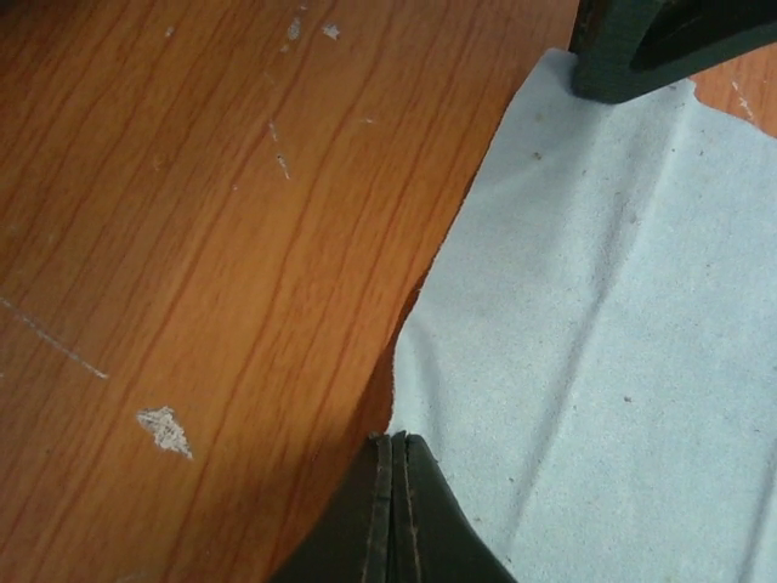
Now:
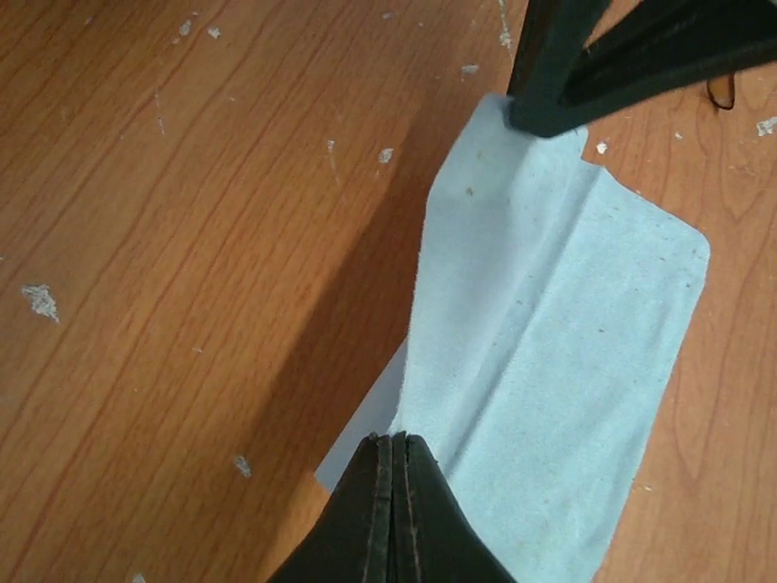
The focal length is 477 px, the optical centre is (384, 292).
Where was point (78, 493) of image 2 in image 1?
out of view
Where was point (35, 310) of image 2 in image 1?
[160, 444]
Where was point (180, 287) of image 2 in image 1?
[342, 391]
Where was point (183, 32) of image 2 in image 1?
[292, 35]
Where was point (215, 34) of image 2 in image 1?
[333, 34]
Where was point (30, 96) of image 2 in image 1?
[111, 144]
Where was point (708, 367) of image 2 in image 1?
out of view
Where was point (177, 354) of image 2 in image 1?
hidden
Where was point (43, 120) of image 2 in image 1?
[131, 176]
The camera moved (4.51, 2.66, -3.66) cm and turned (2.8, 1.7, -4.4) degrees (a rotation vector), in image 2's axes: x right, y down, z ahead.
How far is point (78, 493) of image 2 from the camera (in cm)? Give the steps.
In image 1: out of view, so can't triangulate
Depth ≈ 11.9 cm
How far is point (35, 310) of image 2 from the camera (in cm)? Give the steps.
In image 1: (160, 444)
Lens distortion: small
Without the rotation = (160, 444) rotated by (-2.8, -1.7, 4.4) degrees = (126, 454)
Shift in y = 454 - 310 = 144 px
Pixels from centre = 454 - 292 = 162 px
Depth = (focal length * move down - pixels from centre * move ahead) / shift = (477 * 2.66 - 162 * (-3.66)) / 144 = (1268.82 - (-592.92)) / 144 = 1861.74 / 144 = 12.9 cm
